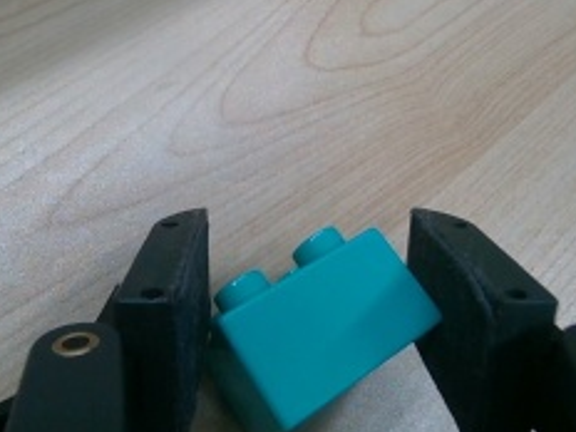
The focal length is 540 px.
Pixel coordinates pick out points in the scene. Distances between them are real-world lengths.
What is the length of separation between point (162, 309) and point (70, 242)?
0.05 meters

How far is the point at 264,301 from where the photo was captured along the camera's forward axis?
73 mm

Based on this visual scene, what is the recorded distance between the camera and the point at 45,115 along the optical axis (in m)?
0.12

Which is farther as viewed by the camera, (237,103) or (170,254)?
(237,103)

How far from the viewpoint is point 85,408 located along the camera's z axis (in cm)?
5.6

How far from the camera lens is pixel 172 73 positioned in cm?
13.0

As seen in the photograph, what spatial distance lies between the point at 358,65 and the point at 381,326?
0.09 metres

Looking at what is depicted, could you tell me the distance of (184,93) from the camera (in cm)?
12.9

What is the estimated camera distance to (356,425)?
10.9 cm

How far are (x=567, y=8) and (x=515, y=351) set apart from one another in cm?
14.8

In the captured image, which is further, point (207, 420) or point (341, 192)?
point (341, 192)

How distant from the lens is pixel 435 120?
0.15 metres

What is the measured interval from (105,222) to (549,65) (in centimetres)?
13.6

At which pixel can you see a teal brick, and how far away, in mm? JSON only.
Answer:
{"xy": [314, 331], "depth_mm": 74}

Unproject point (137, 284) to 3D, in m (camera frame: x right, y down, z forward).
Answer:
(-0.020, 0.009, 0.071)

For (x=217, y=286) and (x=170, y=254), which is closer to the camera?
(x=170, y=254)

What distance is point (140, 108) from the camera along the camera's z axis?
4.89 inches

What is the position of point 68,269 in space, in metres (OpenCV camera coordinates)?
(-0.044, 0.011, 0.106)
